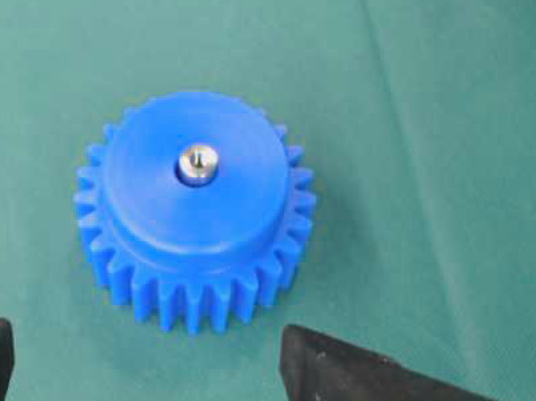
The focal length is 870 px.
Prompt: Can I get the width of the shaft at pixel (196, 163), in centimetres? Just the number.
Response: 1.2

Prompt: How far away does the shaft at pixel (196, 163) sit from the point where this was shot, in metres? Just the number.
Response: 0.269

